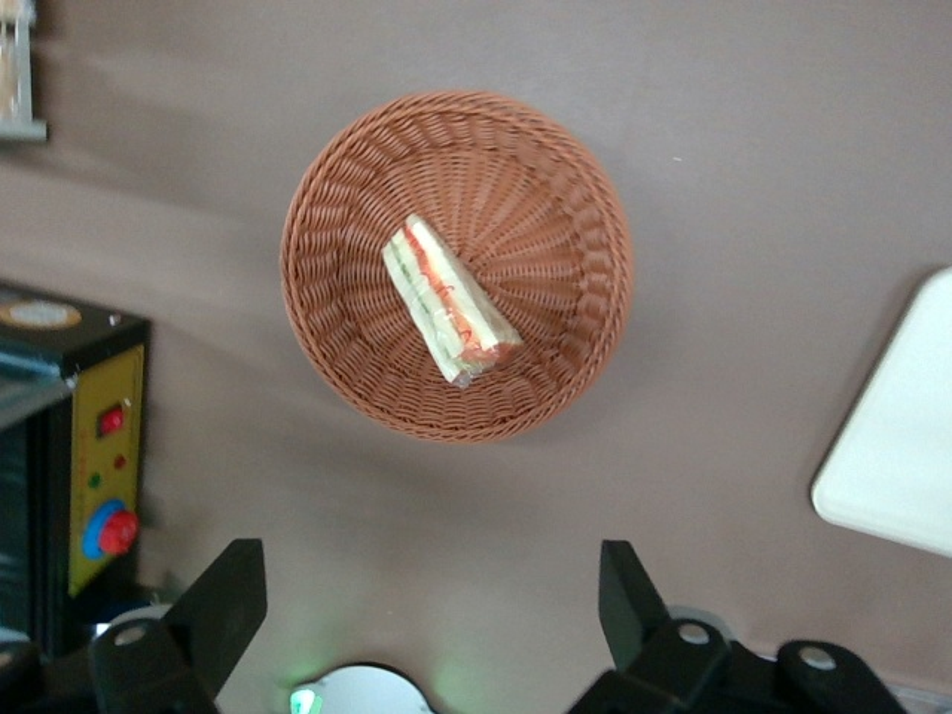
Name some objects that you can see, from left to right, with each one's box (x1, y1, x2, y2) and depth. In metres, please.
- black yellow control box: [0, 283, 149, 656], 0.463 m
- brown wicker basket: [281, 92, 632, 442], 0.495 m
- wrapped sandwich: [382, 214, 522, 387], 0.427 m
- white rectangular board: [812, 268, 952, 556], 0.565 m

